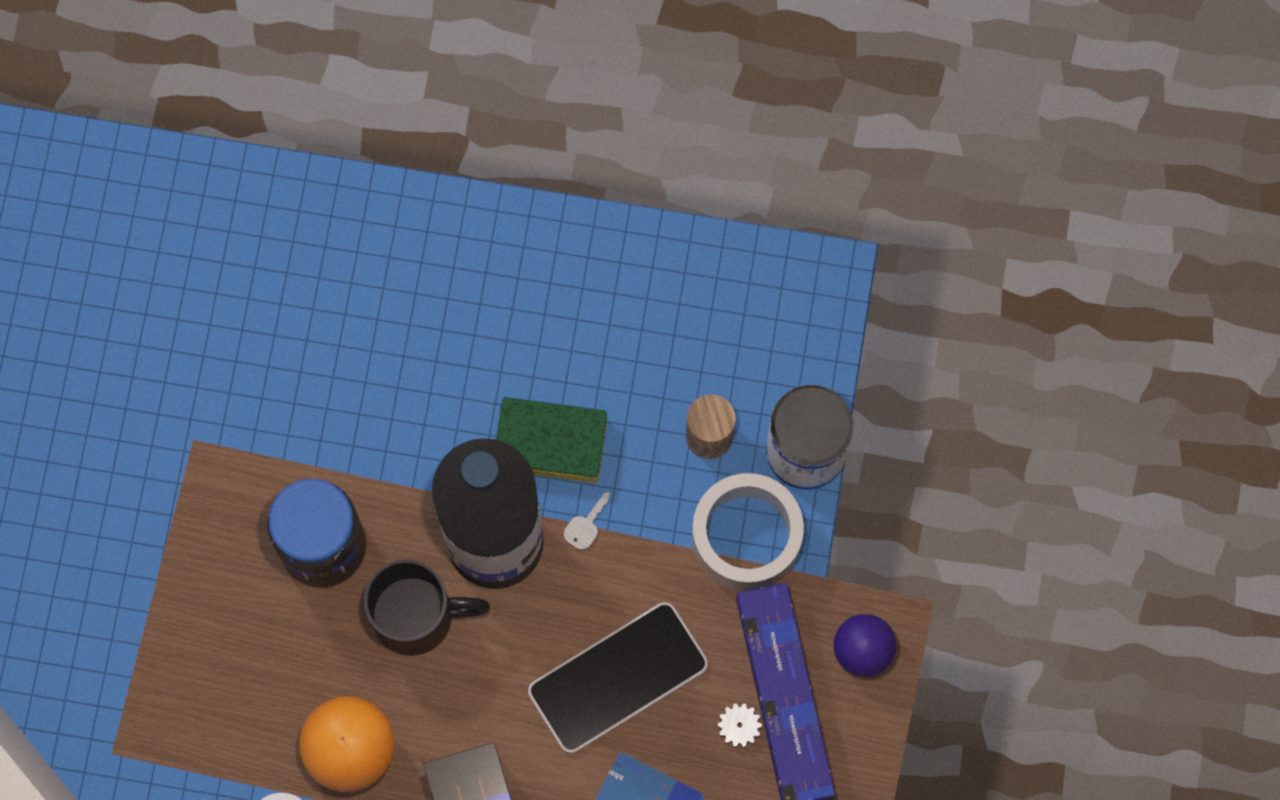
the phone at (617,677) camera distance = 2.93m
the mug at (414,607) z distance from camera = 2.95m
measured depth of the surface at (255,373) = 3.01m
the bottle at (489,512) distance to camera = 2.71m
